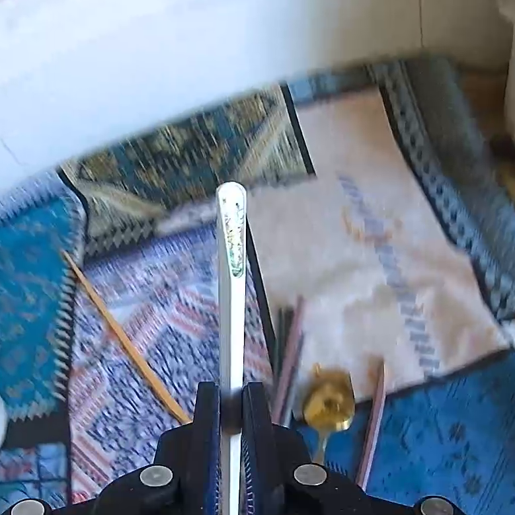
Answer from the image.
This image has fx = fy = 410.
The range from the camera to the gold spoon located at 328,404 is 25.4cm.
